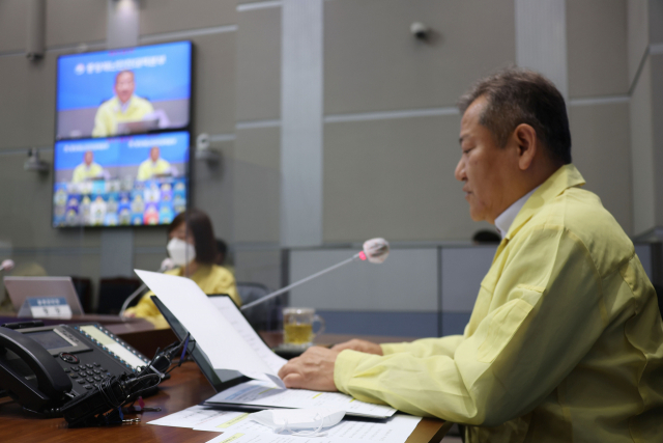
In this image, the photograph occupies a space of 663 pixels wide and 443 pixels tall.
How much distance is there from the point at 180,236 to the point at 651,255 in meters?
2.57

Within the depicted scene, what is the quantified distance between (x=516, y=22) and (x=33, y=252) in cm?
406

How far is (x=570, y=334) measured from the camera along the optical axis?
0.84m

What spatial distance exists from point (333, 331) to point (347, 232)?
67cm

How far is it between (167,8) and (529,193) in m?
4.39

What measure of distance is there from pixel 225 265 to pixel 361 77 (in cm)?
168

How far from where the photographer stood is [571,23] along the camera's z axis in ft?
10.6

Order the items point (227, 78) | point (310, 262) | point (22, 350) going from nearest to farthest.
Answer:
point (22, 350) → point (310, 262) → point (227, 78)

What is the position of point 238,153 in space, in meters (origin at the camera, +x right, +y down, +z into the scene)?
(-0.68, -0.50, 3.84)

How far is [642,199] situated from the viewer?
2805mm

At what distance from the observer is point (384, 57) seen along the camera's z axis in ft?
11.7

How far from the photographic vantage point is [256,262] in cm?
303

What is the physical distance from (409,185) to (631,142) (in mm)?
1334

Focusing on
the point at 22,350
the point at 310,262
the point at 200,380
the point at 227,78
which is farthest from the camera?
the point at 227,78

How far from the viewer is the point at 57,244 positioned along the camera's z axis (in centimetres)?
452

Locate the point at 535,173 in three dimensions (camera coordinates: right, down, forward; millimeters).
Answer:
(444, -104, 1141)

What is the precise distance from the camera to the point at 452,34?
3.45m

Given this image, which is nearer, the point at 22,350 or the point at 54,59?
the point at 22,350

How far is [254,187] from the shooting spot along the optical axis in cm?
319

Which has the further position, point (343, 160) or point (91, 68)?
point (91, 68)

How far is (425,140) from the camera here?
3.47 meters

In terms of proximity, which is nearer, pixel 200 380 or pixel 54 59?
pixel 200 380

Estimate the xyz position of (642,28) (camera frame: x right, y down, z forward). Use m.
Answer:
(1.60, -0.99, 2.69)
